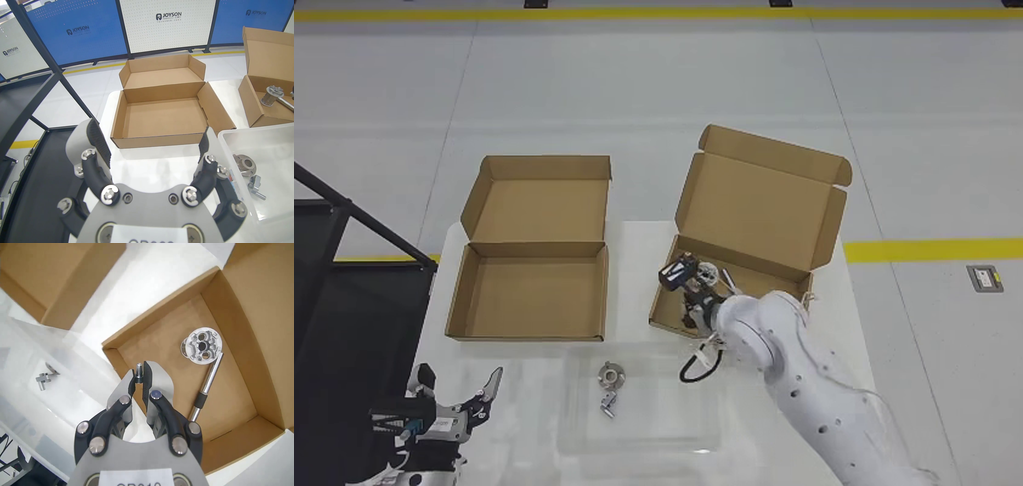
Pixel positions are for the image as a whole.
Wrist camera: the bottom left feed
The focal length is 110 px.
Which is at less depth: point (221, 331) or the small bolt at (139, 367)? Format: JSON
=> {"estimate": "small bolt at (139, 367)"}
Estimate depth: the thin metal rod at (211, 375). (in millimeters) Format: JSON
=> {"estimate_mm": 222}
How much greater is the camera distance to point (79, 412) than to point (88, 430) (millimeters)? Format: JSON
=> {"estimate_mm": 210}
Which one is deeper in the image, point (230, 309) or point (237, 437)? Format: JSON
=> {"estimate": "point (237, 437)"}
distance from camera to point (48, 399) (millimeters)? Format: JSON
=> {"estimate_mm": 279}
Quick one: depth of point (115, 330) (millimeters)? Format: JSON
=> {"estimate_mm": 241}
